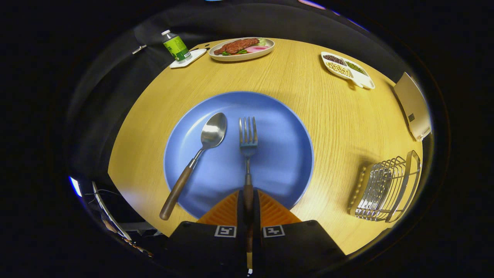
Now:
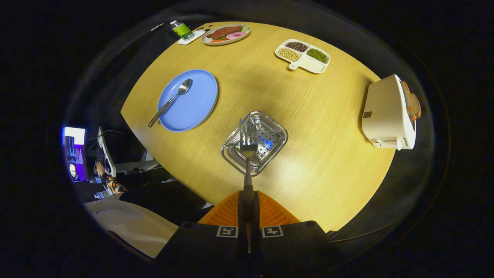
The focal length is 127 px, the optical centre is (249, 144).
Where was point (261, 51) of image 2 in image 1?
[309, 67]
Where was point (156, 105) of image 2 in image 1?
[157, 165]
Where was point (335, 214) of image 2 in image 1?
out of view
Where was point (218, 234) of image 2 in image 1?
on the gripper
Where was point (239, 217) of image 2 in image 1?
on the gripper
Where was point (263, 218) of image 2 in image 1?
on the gripper
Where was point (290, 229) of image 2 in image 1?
on the gripper
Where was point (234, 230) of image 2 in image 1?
on the gripper
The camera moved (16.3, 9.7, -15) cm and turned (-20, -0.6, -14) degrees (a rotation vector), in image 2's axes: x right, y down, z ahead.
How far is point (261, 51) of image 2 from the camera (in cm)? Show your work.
Same point in image 1: (309, 67)
Lens distortion: too large to triangulate
Depth ≈ 29.3 cm
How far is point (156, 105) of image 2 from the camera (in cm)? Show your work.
Same point in image 1: (157, 165)
Lens distortion: too large to triangulate
Depth ≈ 34.1 cm
